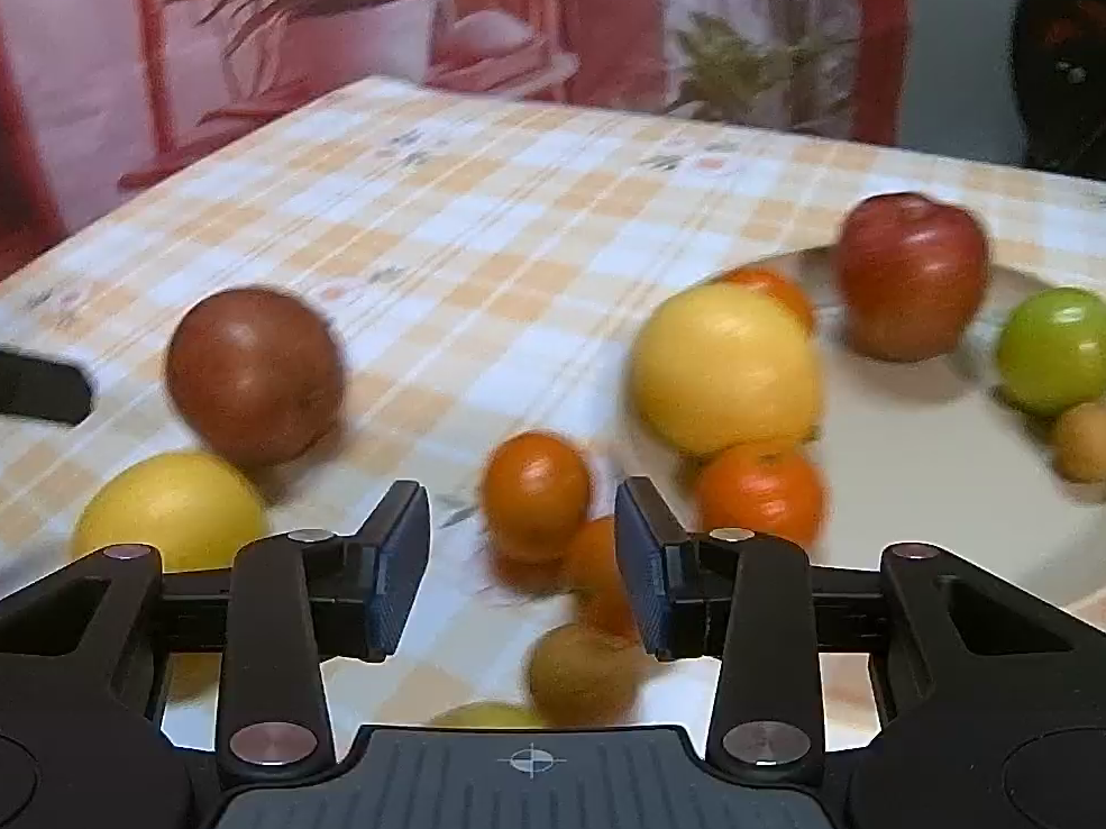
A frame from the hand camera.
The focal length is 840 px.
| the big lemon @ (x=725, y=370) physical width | 5.8 cm. |
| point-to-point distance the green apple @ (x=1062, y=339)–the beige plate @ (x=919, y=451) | 6.2 cm. |
